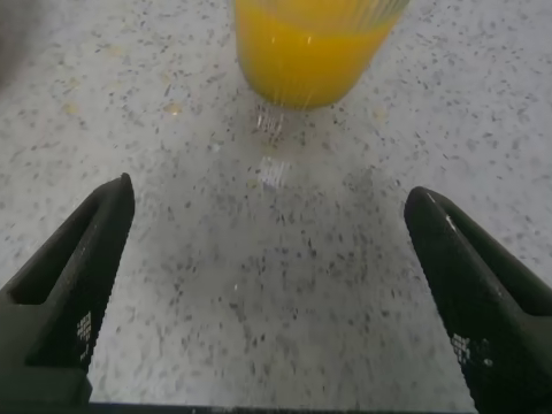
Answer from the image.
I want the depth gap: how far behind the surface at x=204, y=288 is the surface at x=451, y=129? Approx. 3.7 cm.
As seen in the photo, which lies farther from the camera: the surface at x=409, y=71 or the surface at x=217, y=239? The surface at x=409, y=71.
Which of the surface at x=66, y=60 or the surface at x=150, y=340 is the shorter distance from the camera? The surface at x=150, y=340.
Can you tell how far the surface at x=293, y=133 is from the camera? Approx. 20.5 cm.
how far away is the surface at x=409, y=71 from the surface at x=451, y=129 Approx. 4.1 cm.
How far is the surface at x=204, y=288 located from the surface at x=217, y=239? Approx. 2.5 cm.
